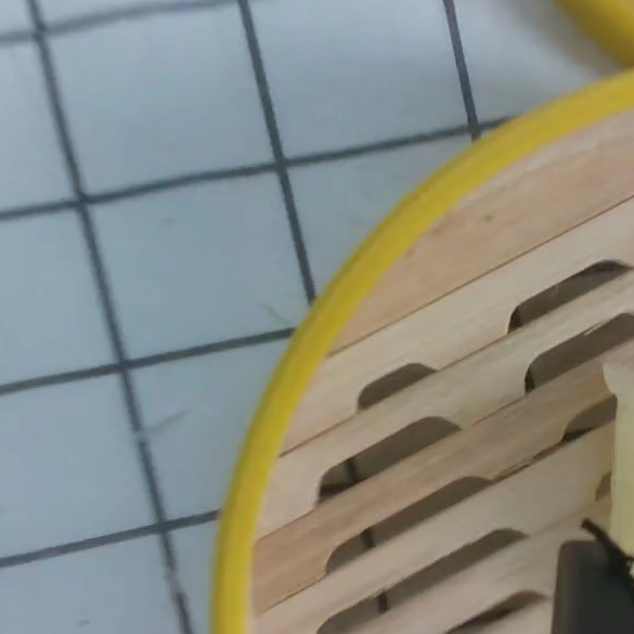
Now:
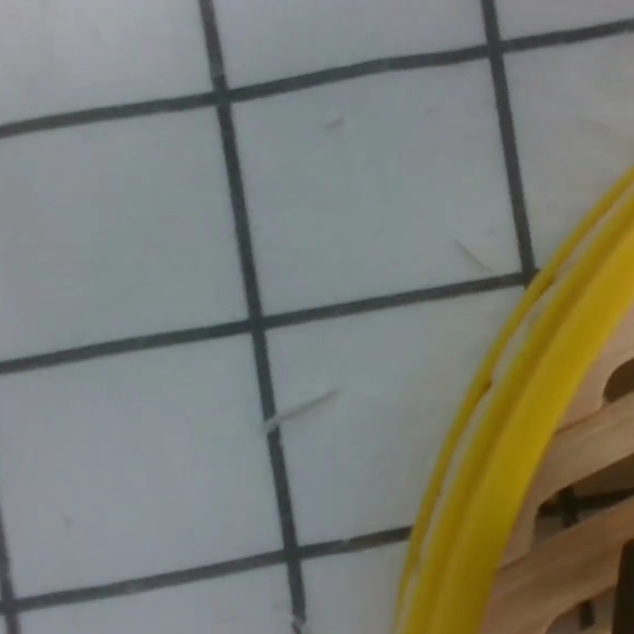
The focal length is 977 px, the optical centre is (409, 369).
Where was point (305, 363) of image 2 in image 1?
[161, 393]
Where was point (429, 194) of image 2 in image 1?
[239, 265]
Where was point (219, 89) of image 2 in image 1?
[79, 196]
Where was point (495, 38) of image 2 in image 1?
[280, 156]
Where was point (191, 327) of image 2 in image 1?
[74, 368]
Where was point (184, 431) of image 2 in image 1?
[74, 441]
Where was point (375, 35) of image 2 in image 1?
[193, 154]
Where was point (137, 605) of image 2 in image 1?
[48, 564]
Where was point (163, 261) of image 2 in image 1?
[50, 322]
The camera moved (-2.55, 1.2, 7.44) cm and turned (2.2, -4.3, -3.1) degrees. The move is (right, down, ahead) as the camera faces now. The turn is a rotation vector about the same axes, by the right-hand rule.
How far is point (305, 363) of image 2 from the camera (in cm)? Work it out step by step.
Same point in image 1: (161, 393)
Lens distortion: small
With the camera's turn undone = (161, 393) rotated by (-2.2, 4.3, 3.1) degrees = (235, 419)
Disparity in x = 235 - 305 = -70 px
Pixels from centre = 235 - 409 = -174 px
Depth = (focal length * move right - pixels from centre * move ahead) / disparity = (977 * (-2.55) - (-174) * 7.44) / (-70) = (-2491.35 - (-1294.56)) / (-70) = -1196.79 / (-70) = 17.1 cm
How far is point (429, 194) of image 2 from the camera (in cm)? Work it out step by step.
Same point in image 1: (239, 265)
Lens distortion: small
With the camera's turn undone = (239, 265) rotated by (-2.2, 4.3, 3.1) degrees = (319, 297)
Disparity in x = 319 - 429 = -110 px
Pixels from centre = 319 - 409 = -90 px
Depth = (focal length * move right - pixels from centre * move ahead) / disparity = (977 * (-2.55) - (-90) * 7.44) / (-110) = (-2491.35 - (-669.6)) / (-110) = -1821.75 / (-110) = 16.6 cm
